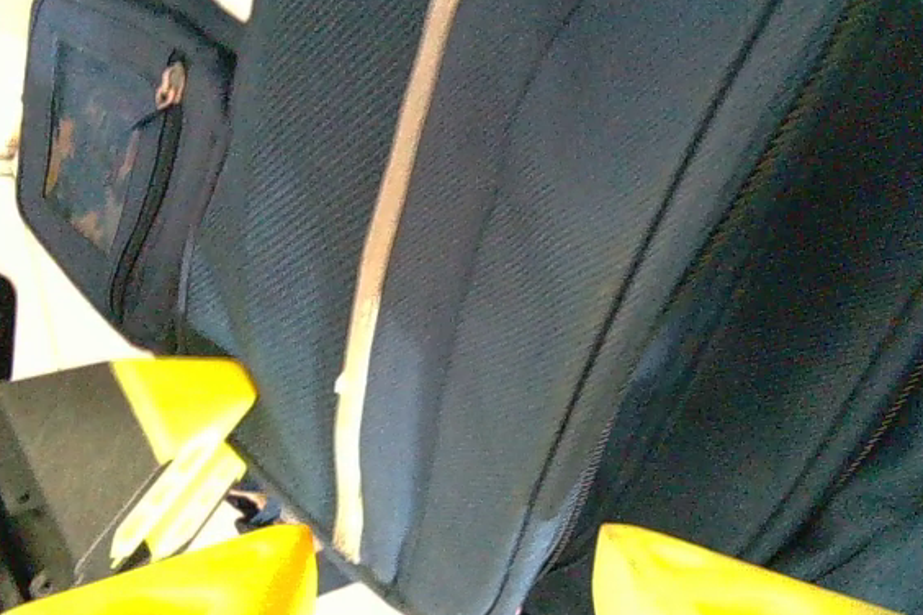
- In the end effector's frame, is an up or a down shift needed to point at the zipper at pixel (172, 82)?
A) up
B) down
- A)
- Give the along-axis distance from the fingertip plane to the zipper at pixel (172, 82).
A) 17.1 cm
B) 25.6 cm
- A)
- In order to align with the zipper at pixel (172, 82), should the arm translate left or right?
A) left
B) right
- A)
